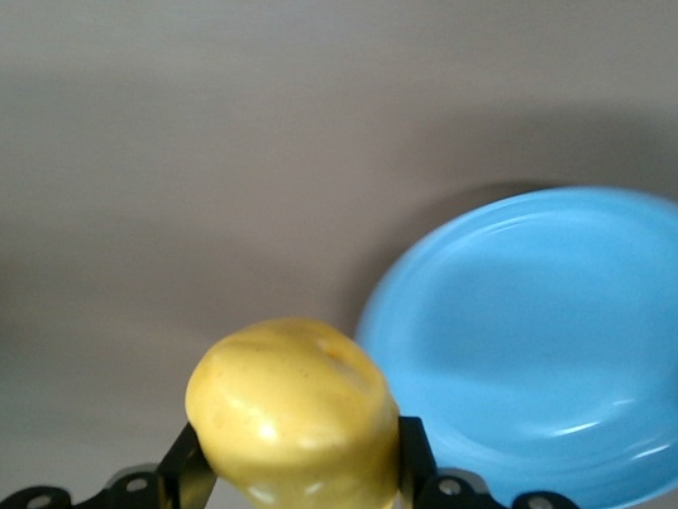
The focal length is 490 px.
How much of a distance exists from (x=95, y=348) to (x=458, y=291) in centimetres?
23.8

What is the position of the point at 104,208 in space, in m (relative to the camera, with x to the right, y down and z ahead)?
(-0.137, -0.027, 0.287)

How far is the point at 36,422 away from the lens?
1.172 feet

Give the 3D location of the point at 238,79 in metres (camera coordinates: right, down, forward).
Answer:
(-0.051, -0.089, 0.249)

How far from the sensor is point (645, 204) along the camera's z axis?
220mm

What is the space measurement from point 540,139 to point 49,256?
0.292m

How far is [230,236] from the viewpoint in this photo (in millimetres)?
280

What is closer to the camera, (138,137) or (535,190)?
(535,190)

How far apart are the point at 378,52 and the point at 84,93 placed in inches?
6.31

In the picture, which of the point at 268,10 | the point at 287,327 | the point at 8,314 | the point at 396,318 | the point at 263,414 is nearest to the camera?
the point at 263,414

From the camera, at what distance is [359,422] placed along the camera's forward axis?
116mm

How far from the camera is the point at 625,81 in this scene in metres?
0.221

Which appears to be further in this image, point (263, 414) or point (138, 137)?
point (138, 137)

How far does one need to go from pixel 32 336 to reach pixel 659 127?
38.8cm

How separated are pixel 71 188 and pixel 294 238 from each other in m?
0.135

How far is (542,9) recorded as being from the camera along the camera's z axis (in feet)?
0.711

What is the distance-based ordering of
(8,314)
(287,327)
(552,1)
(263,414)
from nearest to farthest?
1. (263,414)
2. (287,327)
3. (552,1)
4. (8,314)

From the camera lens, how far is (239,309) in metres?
0.295

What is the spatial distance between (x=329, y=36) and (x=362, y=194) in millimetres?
78

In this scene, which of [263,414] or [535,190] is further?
[535,190]

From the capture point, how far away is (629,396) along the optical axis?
10.45 inches

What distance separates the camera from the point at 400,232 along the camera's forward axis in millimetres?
262

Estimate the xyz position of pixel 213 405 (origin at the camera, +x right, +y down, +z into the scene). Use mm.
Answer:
(-30, 36, 117)
